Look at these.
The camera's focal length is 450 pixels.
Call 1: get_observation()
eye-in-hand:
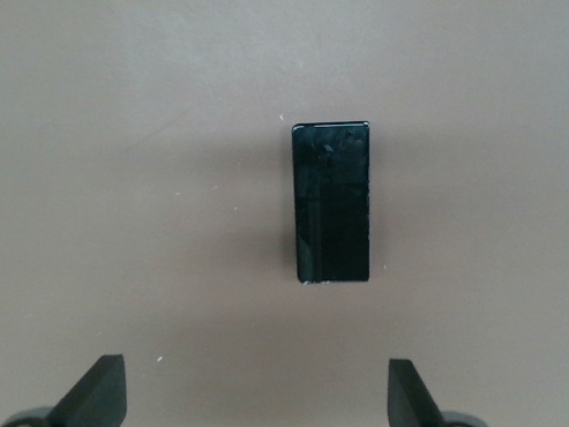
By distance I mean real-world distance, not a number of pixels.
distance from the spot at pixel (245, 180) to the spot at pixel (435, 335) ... 10.2 in
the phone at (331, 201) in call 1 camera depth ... 16.8 in
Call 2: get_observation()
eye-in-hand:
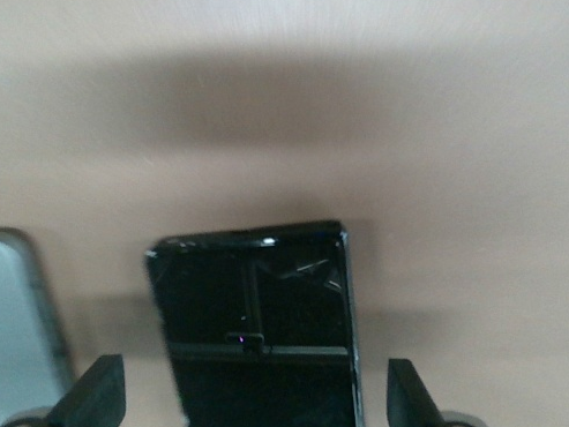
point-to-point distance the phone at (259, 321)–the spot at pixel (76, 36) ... 4.5 in
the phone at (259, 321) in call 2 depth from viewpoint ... 6.4 in
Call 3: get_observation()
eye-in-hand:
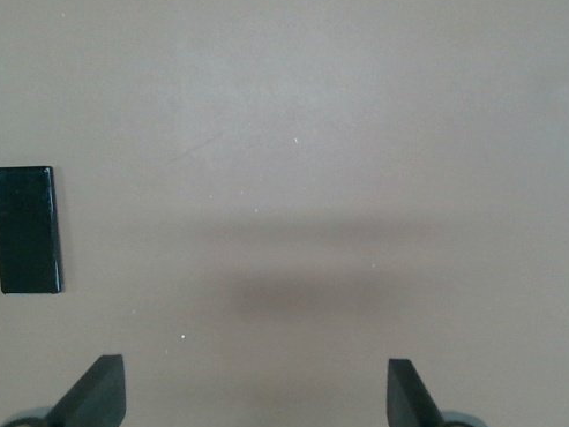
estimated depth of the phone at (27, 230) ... 21.5 in
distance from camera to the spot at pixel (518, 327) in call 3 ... 22.2 in
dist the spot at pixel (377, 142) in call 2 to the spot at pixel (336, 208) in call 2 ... 1.1 in
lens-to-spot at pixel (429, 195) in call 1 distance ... 17.1 in
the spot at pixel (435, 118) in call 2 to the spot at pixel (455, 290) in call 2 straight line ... 2.5 in
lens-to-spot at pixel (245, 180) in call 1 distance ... 17.0 in
